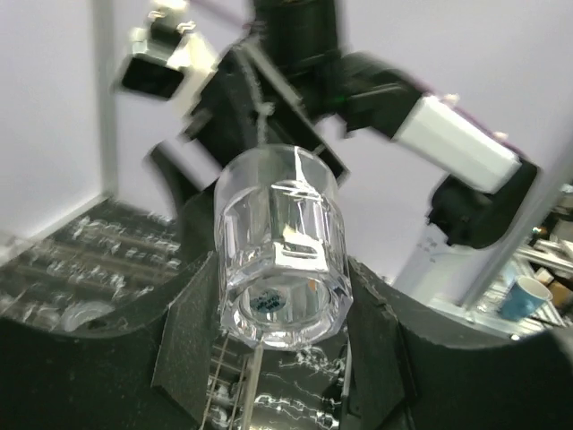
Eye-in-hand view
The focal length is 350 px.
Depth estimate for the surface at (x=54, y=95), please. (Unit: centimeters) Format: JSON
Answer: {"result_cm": 72.5}
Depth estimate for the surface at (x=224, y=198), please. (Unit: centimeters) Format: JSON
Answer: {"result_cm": 15.1}
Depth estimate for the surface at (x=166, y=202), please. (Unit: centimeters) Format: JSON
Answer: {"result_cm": 98.1}
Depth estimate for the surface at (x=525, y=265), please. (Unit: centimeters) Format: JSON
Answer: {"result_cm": 114.3}
